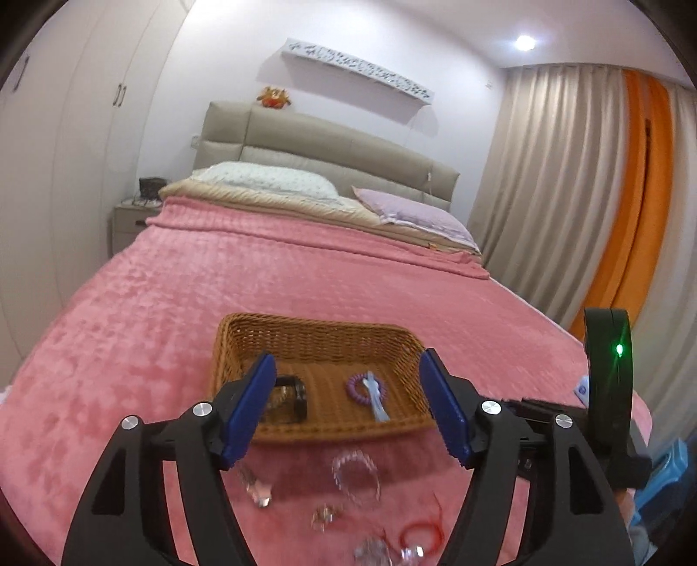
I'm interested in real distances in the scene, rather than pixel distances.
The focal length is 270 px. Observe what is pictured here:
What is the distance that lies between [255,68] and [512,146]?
216.9 cm

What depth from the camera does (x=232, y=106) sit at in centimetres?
125.1

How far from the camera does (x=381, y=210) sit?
4.203 feet

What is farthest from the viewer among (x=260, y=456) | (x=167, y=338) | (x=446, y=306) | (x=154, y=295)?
(x=446, y=306)

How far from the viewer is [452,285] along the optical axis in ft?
3.290

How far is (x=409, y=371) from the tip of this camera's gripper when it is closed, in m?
0.283

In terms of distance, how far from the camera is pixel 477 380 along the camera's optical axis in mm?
447

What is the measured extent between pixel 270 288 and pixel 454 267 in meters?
0.979

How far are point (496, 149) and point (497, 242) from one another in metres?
0.919

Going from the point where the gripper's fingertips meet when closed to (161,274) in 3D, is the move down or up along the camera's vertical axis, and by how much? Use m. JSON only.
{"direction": "up", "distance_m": 0.064}

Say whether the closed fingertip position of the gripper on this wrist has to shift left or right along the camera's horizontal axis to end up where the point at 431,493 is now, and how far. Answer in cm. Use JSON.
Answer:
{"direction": "right", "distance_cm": 9.1}

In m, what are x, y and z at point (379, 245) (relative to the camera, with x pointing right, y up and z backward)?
(0.134, 0.191, -1.178)

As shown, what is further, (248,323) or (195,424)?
(248,323)

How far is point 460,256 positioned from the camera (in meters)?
1.406

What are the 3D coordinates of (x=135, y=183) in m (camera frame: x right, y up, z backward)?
(-1.511, 0.738, -1.336)

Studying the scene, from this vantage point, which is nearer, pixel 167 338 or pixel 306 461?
pixel 306 461

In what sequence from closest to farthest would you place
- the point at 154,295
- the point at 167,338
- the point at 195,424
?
the point at 195,424 → the point at 167,338 → the point at 154,295

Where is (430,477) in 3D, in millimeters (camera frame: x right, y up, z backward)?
(93, -217, -241)

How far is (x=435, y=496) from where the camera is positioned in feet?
0.711

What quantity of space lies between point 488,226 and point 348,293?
2.036 m

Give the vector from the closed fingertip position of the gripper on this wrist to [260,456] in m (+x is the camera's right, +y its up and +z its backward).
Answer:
(-0.089, -0.135, -0.092)

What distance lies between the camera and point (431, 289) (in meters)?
0.879

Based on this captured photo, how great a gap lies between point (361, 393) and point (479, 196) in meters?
2.471

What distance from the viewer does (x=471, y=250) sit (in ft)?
4.955

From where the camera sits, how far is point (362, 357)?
0.404 meters

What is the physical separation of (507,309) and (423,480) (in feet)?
2.936
